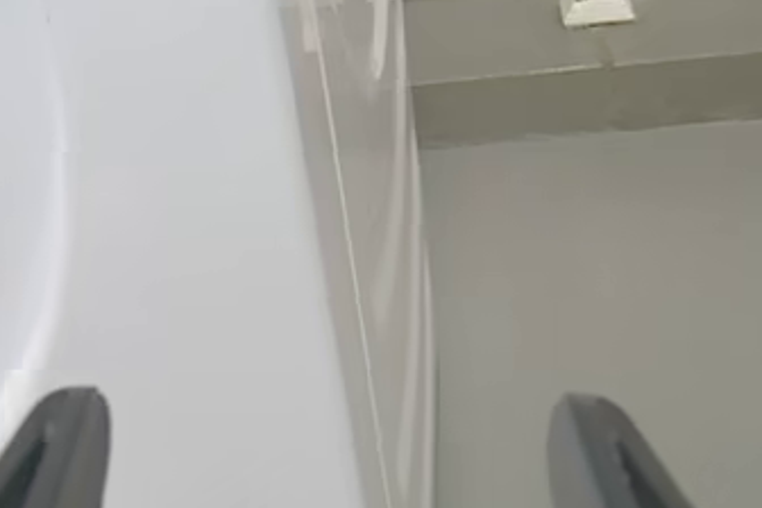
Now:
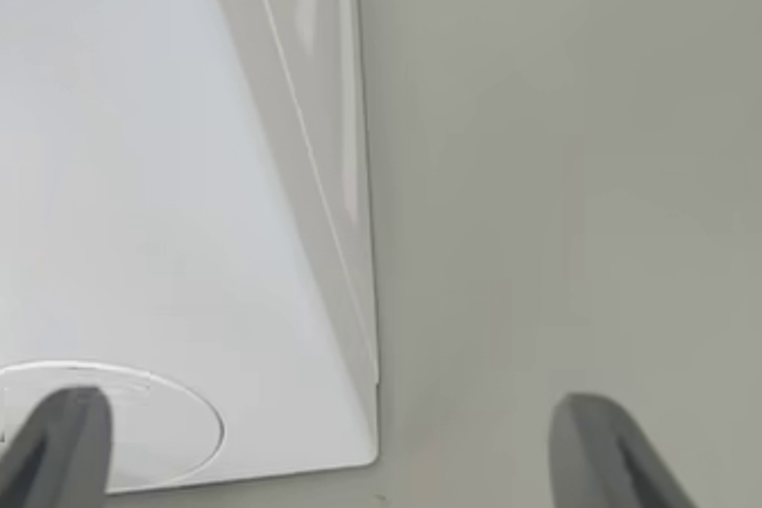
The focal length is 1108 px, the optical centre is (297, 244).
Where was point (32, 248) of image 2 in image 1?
out of view
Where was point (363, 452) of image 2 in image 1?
out of view
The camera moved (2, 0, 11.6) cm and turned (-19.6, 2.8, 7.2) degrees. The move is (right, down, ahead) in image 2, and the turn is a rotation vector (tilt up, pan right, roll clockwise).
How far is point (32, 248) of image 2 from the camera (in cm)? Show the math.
Same point in image 1: out of view, so can't triangulate
Depth by eye ≈ 32.8 cm
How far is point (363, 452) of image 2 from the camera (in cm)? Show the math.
Same point in image 1: out of view, so can't triangulate
Depth by eye ≈ 43.9 cm
